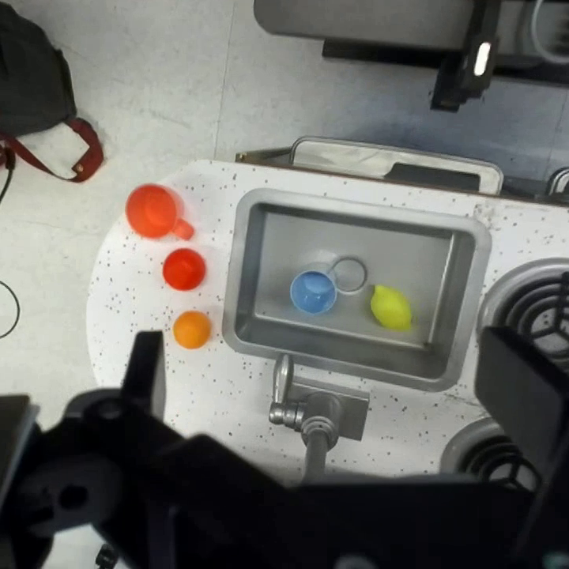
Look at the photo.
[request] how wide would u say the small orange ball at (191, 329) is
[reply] 4.3 centimetres
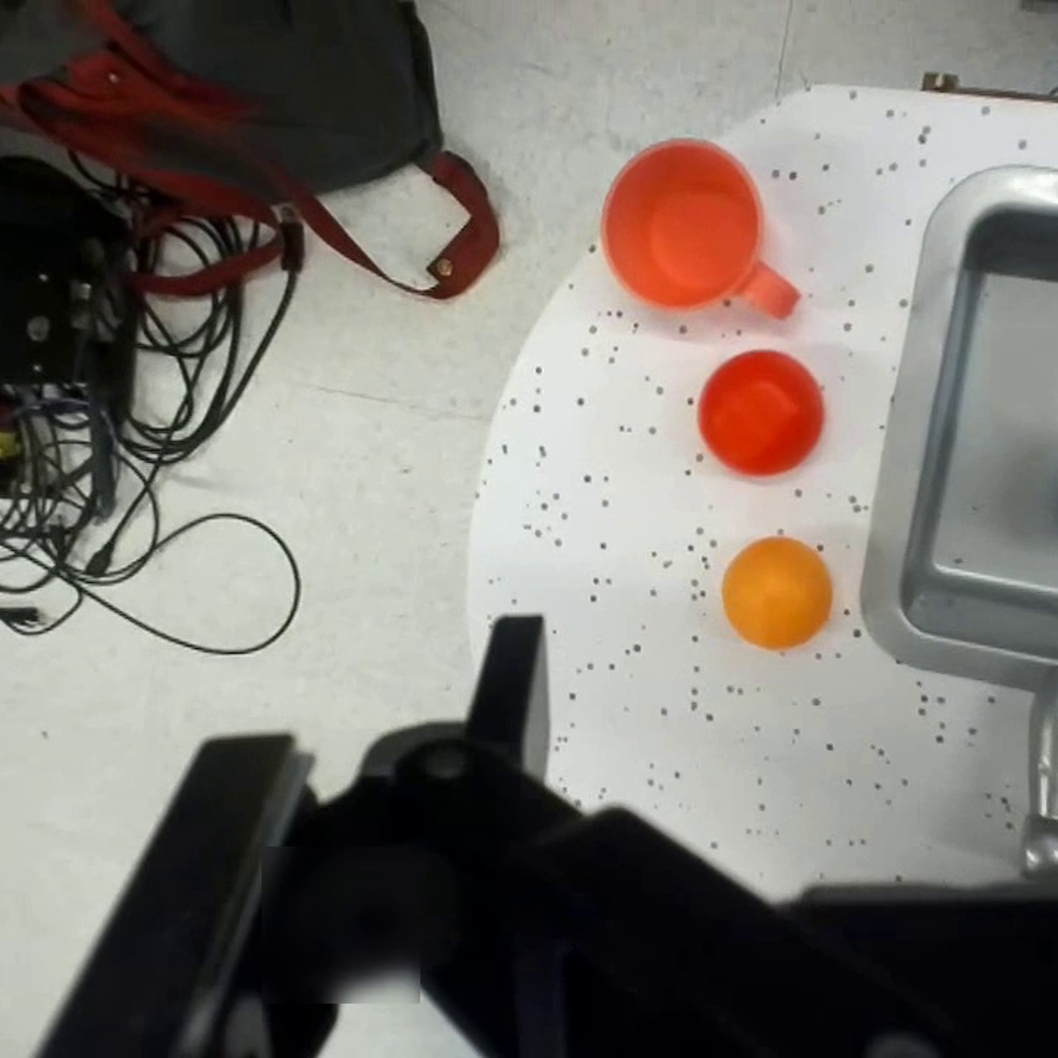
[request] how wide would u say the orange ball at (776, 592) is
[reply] 4.2 centimetres
